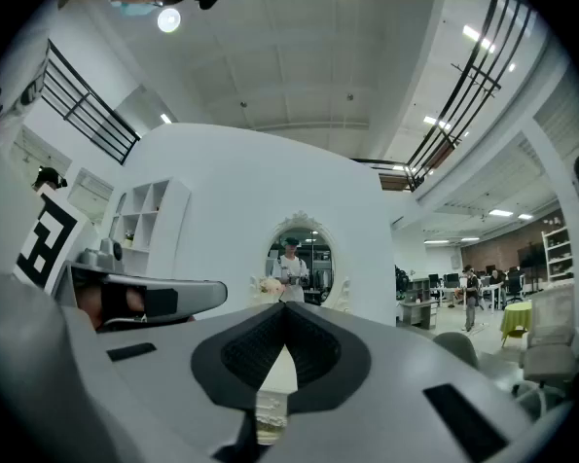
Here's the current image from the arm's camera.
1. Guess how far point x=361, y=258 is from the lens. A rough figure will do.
About 88 cm.
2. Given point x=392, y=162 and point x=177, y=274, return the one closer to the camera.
Point x=177, y=274, I think.
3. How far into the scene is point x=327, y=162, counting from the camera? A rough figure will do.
114 cm or so.
